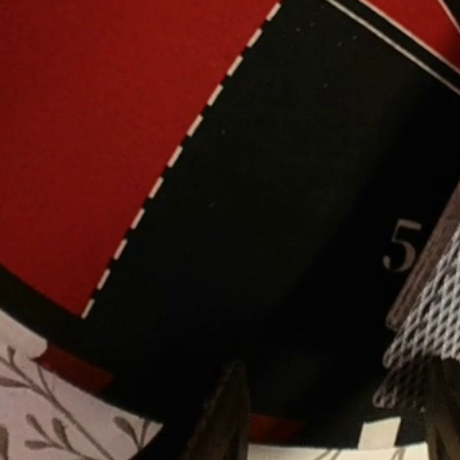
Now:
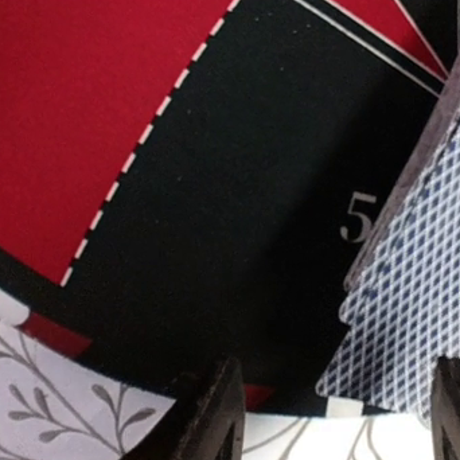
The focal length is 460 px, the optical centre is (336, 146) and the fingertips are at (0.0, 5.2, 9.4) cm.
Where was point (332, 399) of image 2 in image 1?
[366, 430]
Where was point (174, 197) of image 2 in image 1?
[205, 225]
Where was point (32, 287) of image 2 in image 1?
[50, 318]
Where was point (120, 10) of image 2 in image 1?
[146, 17]
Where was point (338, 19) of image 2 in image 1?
[384, 30]
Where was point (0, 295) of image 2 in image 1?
[16, 326]
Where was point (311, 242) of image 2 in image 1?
[352, 272]
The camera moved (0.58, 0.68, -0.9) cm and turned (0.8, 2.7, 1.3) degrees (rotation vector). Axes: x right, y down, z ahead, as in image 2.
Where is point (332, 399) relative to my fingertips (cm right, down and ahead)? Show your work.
Same point in image 1: (366, 430)
Lens distortion: too large to triangulate
Estimated depth ≈ 11.4 cm
Right of the camera ≈ -0.1 cm
Down from the camera ≈ 7.0 cm
Offset = (right, down, depth) - fingertips = (-0.1, 7.0, 11.4) - (0.0, 5.2, 9.4) = (-0.1, 1.8, 2.0) cm
Would the fingertips close on that exact spot? no
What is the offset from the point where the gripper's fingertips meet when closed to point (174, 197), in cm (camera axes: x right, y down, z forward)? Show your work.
Same point in image 1: (205, 225)
Lens distortion: small
Without the rotation = (205, 225) rotated by (-0.8, -2.7, -1.3) degrees = (183, 236)
Parallax in y = 236 - 197 = 39 px
Pixels from centre = 236 - 146 = 90 px
Depth = (focal length × move down - pixels from centre × move ahead) / parallax = (460 × 0.68 - 90 × (-0.9)) / 39 = (312.8 - (-81)) / 39 = 393.8 / 39 = 10.1 cm
Right of the camera ≈ -3.7 cm
Down from the camera ≈ 1.2 cm
Offset = (right, down, depth) - fingertips = (-3.7, 1.2, 10.1) - (0.0, 5.2, 9.4) = (-3.7, -4.0, 0.7) cm
Would the fingertips close on that exact spot? no
